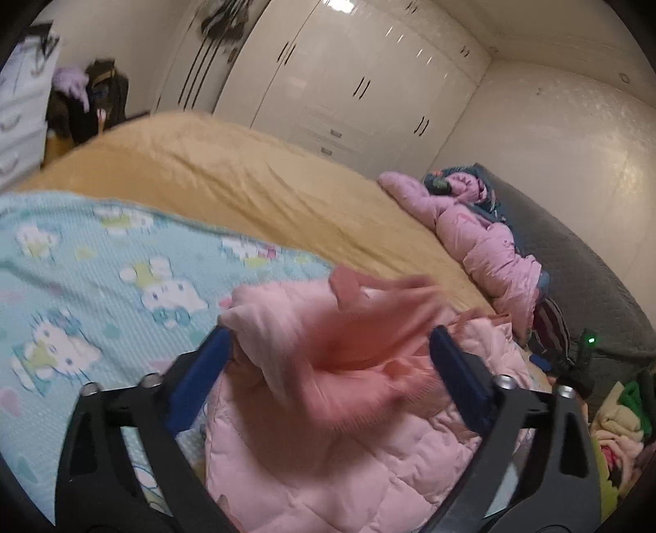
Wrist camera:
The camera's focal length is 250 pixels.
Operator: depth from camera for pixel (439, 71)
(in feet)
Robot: About 6.5 ft
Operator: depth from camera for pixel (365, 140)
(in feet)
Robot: About 7.9 ft
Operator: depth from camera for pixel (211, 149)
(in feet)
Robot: About 2.5 ft
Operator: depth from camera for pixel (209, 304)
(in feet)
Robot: About 1.0 ft
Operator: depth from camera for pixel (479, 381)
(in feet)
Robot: About 0.2 ft
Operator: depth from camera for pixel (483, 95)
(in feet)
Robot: About 6.6 ft
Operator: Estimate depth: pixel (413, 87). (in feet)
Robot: About 6.8 ft
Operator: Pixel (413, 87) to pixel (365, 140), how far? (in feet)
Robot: About 2.7 ft
